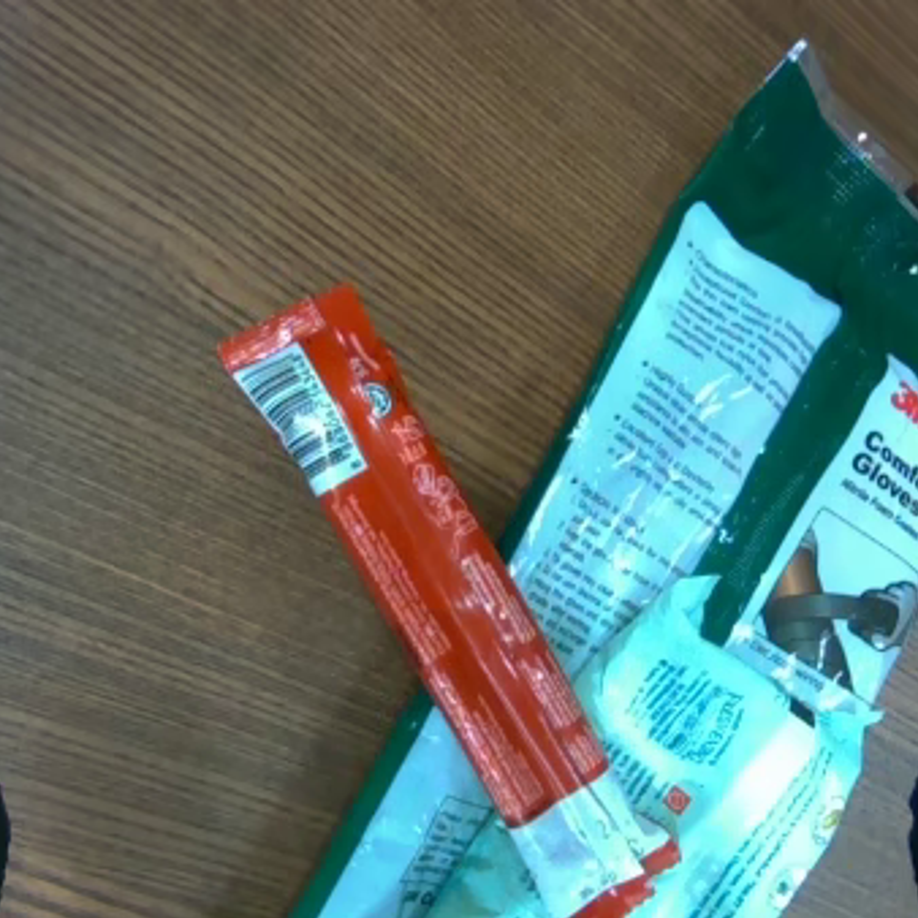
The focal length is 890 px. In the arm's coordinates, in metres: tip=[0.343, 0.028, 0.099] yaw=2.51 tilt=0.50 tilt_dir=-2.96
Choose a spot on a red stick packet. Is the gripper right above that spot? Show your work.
Red stick packet: at (308, 365)
Going straight down, the gripper lands at: (283, 591)
Offset right in the image ≈ 0.005 m
Offset up in the image ≈ 0.051 m
Image right, in the arm's axes = (cos(yaw), sin(yaw)) = (cos(2.51), sin(2.51)) = (-0.807, 0.590)
Image up, in the arm's axes = (-sin(yaw), cos(yaw)) = (-0.590, -0.807)
Move = offset right × image right + offset up × image up = 0.005 × (-0.807, 0.590) + 0.051 × (-0.590, -0.807) = (-0.034, -0.038) m
Goal = tip + move = (0.343, 0.028) + (-0.034, -0.038) = (0.309, -0.010) m
Distance to move = √((-0.034)² + (-0.038)²) = 0.051 m
Lined up (within 0.02 m)? 0.051 ≥ 0.02, so no
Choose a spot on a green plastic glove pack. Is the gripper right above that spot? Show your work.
Green plastic glove pack: at (753, 501)
Going straight down, the gripper lands at: (283, 591)
Offset right in the image ≈ 0.119 m
Offset up in the image ≈ 0.018 m
Image right, in the arm's axes = (cos(yaw), sin(yaw)) = (cos(2.51), sin(2.51)) = (-0.807, 0.590)
Image up, in the arm's axes = (-sin(yaw), cos(yaw)) = (-0.590, -0.807)
Move = offset right × image right + offset up × image up = 0.119 × (-0.807, 0.590) + 0.018 × (-0.590, -0.807) = (-0.107, 0.056) m
Goal = tip + move = (0.343, 0.028) + (-0.107, 0.056) = (0.236, 0.084) m
Distance to move = √((-0.107)² + 0.056²) = 0.121 m
Lined up (within 0.02 m)? 0.121 ≥ 0.02, so no
